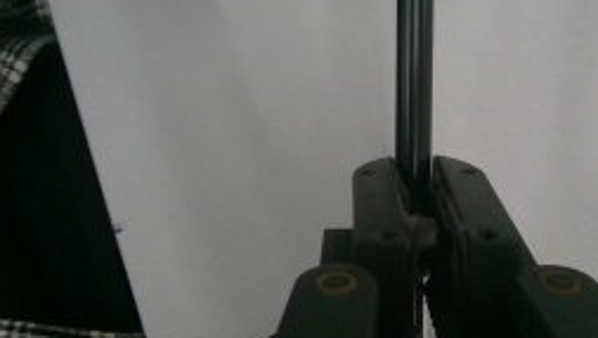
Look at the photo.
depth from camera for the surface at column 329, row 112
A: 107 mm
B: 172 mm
B: 172 mm
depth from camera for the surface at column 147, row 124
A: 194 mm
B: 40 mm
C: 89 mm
A: 194 mm
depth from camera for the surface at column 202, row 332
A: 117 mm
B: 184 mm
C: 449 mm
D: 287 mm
B: 184 mm
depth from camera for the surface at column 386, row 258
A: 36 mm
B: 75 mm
B: 75 mm
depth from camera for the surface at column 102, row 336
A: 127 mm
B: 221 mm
B: 221 mm
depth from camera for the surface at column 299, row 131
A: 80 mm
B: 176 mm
B: 176 mm
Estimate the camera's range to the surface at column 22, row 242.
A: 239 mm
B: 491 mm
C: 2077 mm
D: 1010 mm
A: 239 mm
